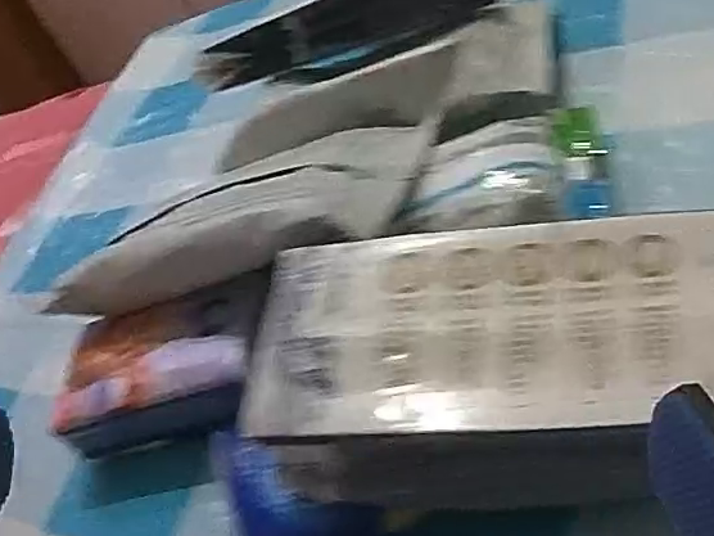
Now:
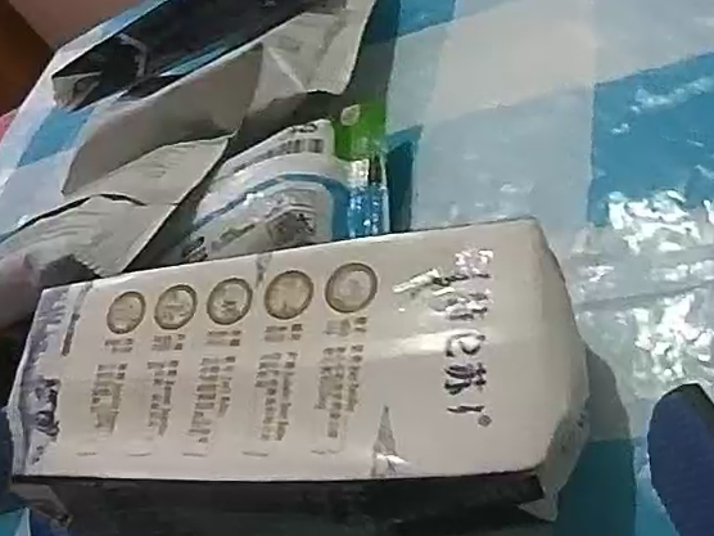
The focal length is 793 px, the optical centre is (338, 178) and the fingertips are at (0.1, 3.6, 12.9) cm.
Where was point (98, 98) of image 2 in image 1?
[248, 79]
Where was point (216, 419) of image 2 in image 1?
[532, 373]
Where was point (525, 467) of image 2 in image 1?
out of view
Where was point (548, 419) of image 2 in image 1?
out of view
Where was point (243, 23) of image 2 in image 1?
[412, 24]
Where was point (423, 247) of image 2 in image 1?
[712, 224]
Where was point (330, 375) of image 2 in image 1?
[647, 331]
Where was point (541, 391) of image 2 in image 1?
out of view
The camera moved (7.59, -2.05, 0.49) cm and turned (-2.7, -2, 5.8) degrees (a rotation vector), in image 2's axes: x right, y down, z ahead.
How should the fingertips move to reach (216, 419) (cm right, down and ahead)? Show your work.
In image 1: (532, 373)
Lens distortion: small
Without the rotation = (532, 373) rotated by (2.7, 2, -5.8) degrees = (576, 314)
Parallax in x = 576 - 216 = 360 px
Pixels from centre = 576 - 338 = 238 px
Depth = (focal length × move right - pixels from centre × move ahead) / parallax = (793 × 7.59 - 238 × 0.49) / 360 = (6018.87 - 116.62) / 360 = 5902.25 / 360 = 16.4 cm
Right of the camera ≈ -2.6 cm
Down from the camera ≈ 5.2 cm
From the fingertips = (right, down, depth) - fingertips = (-2.6, 5.2, 16.4) - (0.1, 3.6, 12.9) = (-2.7, 1.6, 3.5) cm
If I closed now, would that point be between the fingertips? no
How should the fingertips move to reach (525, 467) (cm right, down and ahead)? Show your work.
In image 1: out of view, so can't triangulate
Depth ≈ 12.6 cm
Right of the camera ≈ 3.2 cm
Down from the camera ≈ 4.9 cm
From the fingertips = (right, down, depth) - fingertips = (3.2, 4.9, 12.6) - (0.1, 3.6, 12.9) = (3.1, 1.3, -0.3) cm
If I closed now, would that point be between the fingertips? maybe
